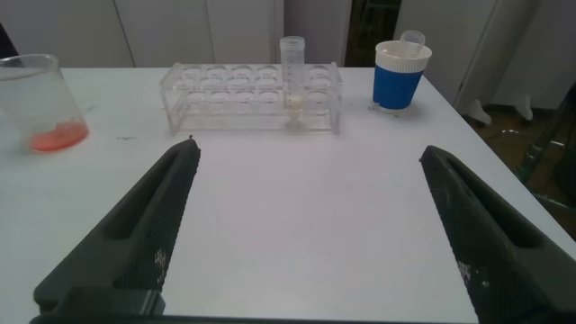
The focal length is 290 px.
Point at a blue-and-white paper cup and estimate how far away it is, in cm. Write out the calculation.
Position in the image: (399, 68)
Endpoints: (391, 112), (403, 49)
Span in the image = sqrt((403 - 391)**2 + (112 - 49)**2) = 64 px
Real span ~ 9.3 cm
Depth = focal length * real span / span in the image = 290 * 9.3 / 64 = 42.1 cm
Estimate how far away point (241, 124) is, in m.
0.424
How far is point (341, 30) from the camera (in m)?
1.152
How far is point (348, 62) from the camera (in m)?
2.507
